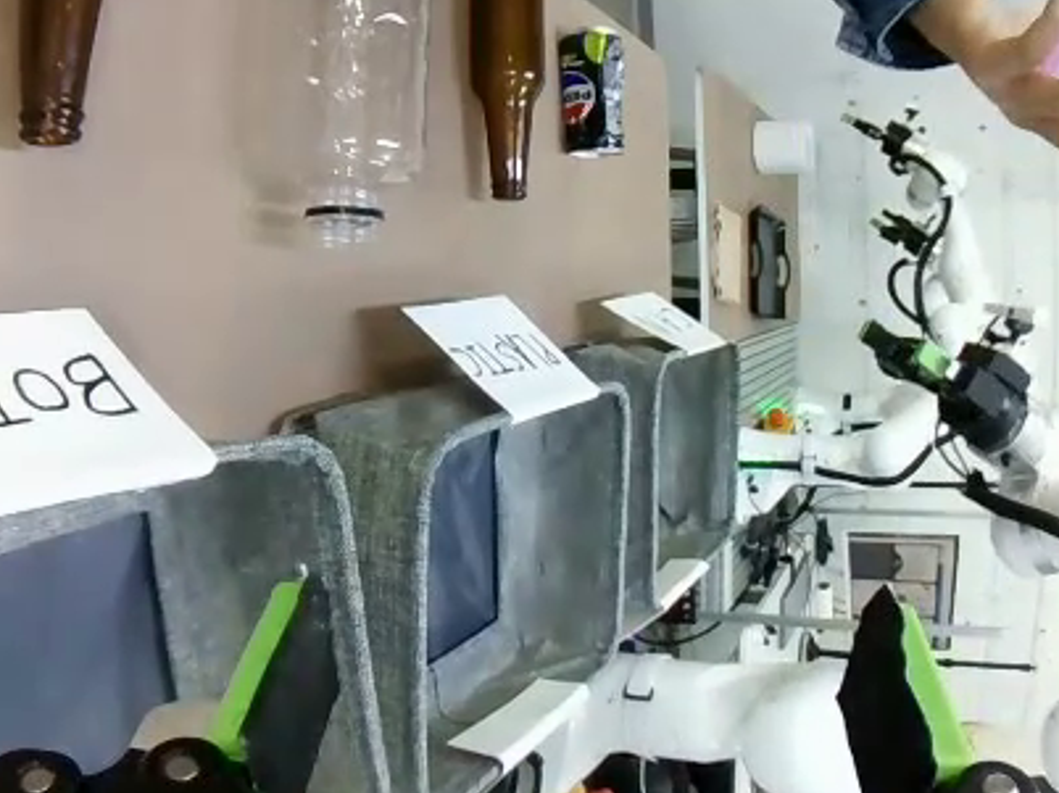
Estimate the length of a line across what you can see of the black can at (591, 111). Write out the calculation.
True span ≈ 11.4 cm
Edges: (591, 30), (591, 156)
Span in pixels = 156 − 30 = 126 px
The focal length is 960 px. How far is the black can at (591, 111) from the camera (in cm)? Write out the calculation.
Distance = focal length × true span / span in pixels = 960 × 11.4 / 126 = 86.9 cm
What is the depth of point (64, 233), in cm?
37.2
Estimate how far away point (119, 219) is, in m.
0.400
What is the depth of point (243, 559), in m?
0.427
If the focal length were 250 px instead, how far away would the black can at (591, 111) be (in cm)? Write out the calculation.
Distance = focal length × true span / span in pixels = 250 × 11.4 / 126 = 22.6 cm
